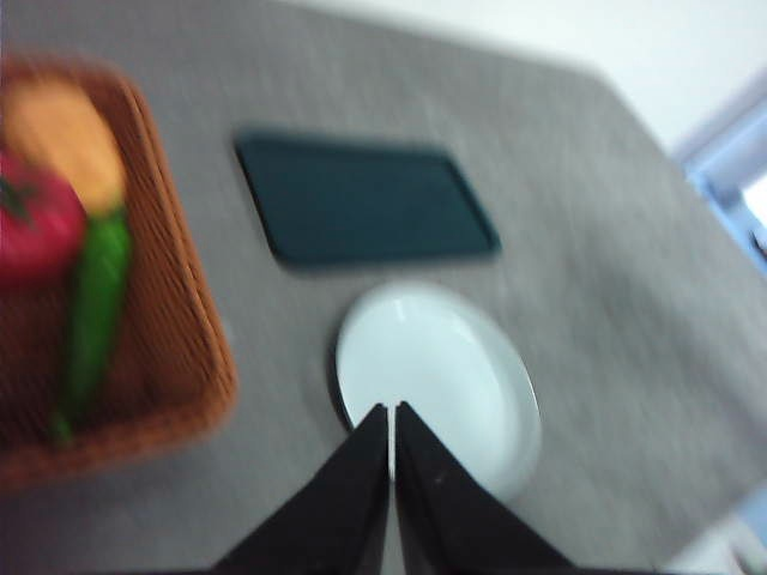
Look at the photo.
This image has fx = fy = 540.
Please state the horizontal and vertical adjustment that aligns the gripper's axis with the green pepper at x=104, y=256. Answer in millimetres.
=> Left by 176 mm; down by 28 mm
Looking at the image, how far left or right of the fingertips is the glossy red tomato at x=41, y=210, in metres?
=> Left by 0.19 m
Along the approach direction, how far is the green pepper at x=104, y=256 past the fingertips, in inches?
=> About 8 in
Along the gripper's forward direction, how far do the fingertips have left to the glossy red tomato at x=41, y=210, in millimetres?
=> About 186 mm
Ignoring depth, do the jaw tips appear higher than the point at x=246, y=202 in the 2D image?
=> No
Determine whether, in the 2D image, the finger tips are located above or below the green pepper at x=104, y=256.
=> Below
